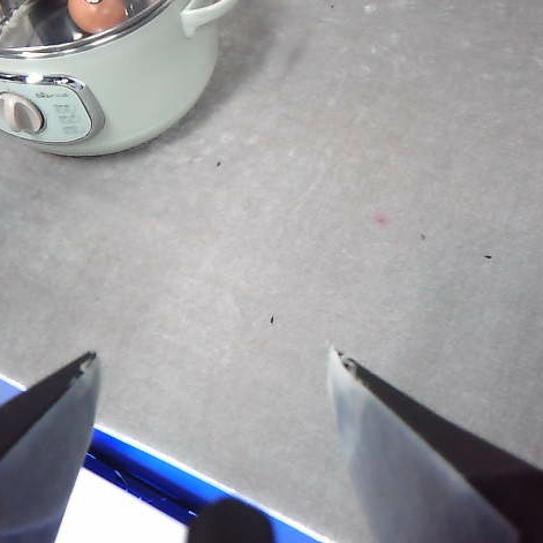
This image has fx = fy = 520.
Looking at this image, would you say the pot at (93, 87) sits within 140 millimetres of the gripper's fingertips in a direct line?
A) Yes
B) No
B
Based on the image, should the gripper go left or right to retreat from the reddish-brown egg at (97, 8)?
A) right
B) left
A
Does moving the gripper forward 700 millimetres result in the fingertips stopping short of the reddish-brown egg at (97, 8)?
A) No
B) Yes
A
